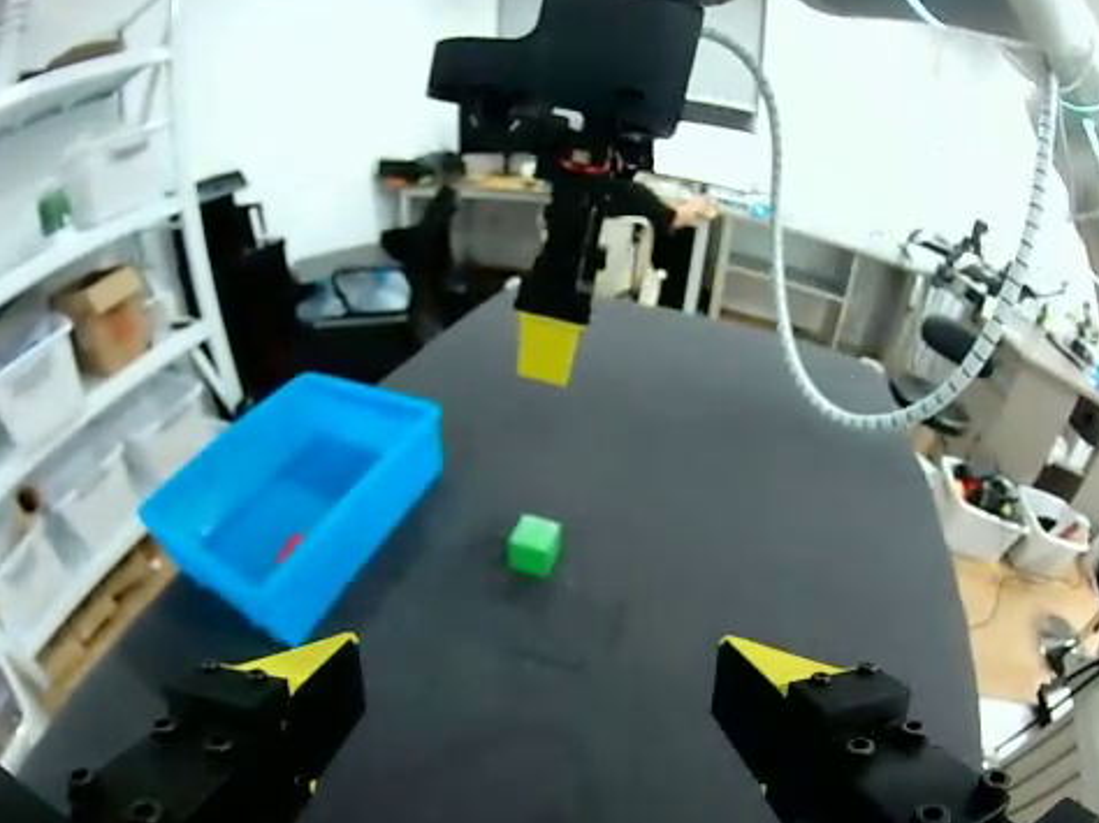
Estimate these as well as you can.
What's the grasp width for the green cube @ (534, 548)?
Approximately 1.6 inches.

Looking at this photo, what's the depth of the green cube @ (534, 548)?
Approximately 13.6 inches.

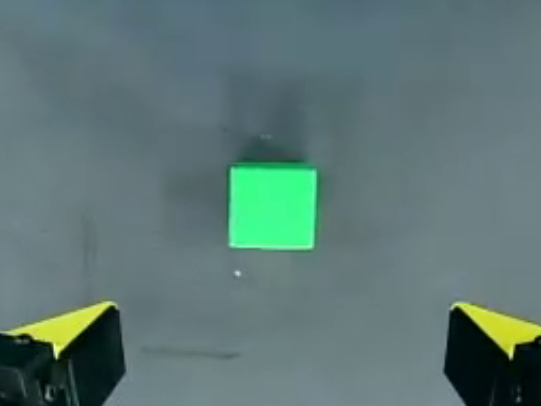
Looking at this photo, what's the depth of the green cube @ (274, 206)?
Approximately 6.1 inches.

